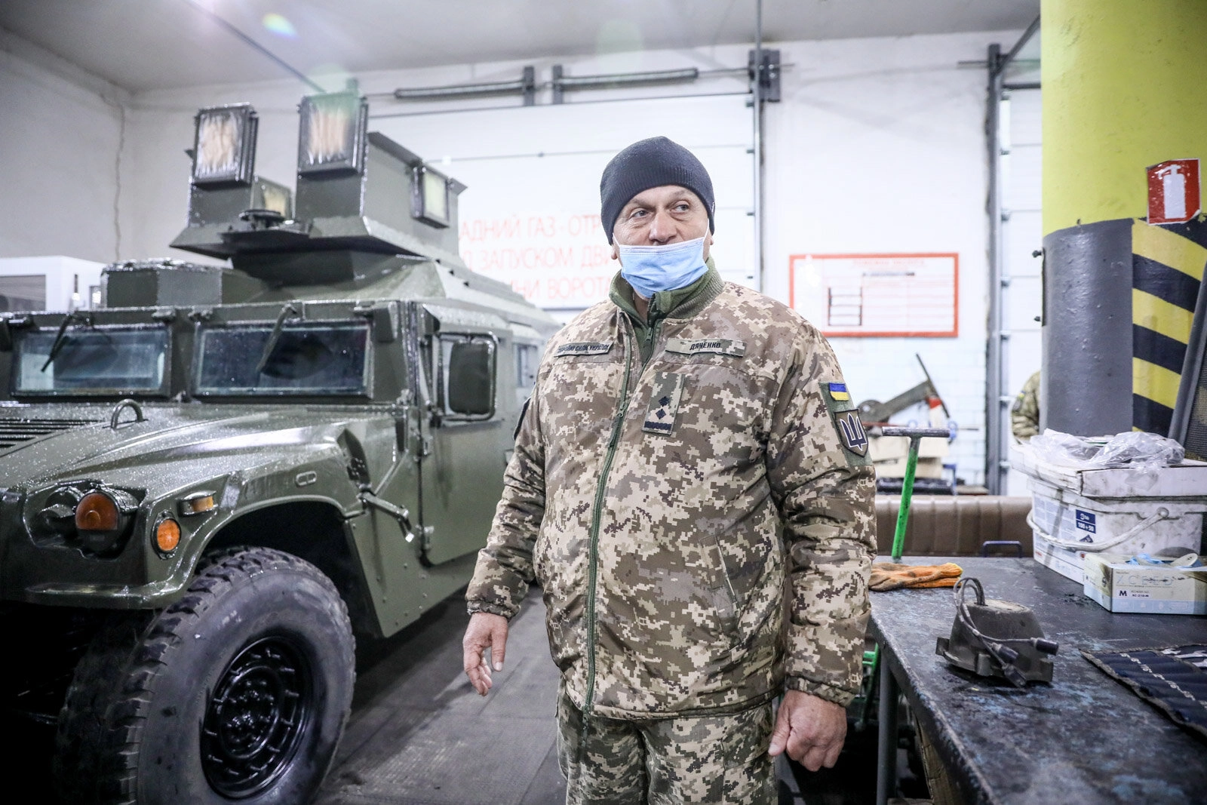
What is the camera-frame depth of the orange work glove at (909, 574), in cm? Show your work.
Edge pixels: (870, 576), (960, 576)
True size parallel to the image plane ≈ 25.5 cm
Size in pixels = 960 - 870 = 90 px
Focal length ≈ 670 px
Distance from the camera = focal length × true size / size in pixels = 670 × 25.5 / 90 = 189.8 cm
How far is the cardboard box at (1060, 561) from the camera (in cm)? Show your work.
Edge pixels: (1034, 533), (1082, 583)
True size parallel to the image plane ≈ 20.7 cm
Size in pixels = √((1082 - 1034)² + (583 - 533)²) = 69 px
Distance from the camera = focal length × true size / size in pixels = 670 × 20.7 / 69 = 201.0 cm
